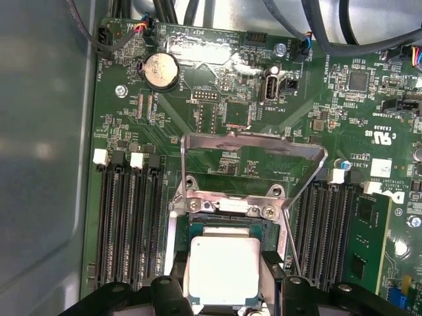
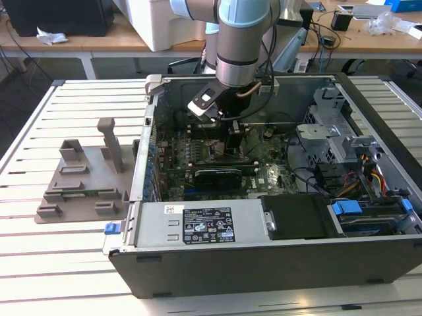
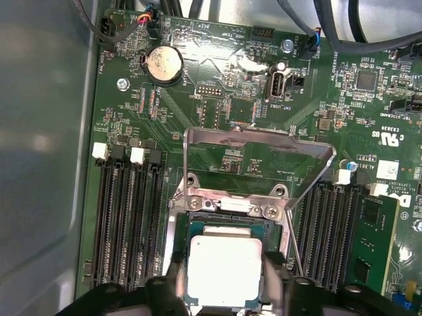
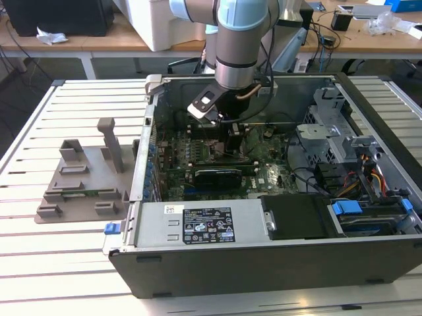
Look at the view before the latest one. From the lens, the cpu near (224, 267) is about 15.3 centimeters away.
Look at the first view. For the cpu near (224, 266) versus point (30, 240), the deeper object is the cpu near (224, 266).
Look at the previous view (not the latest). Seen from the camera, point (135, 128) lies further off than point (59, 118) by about 3.0 centimeters.
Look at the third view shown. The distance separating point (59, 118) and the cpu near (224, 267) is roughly 12.1 centimeters.
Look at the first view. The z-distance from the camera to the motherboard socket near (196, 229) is 16.1 centimeters.
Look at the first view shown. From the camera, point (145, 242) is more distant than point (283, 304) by 7.6 centimeters.
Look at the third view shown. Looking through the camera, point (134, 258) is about 16.3 centimeters away.
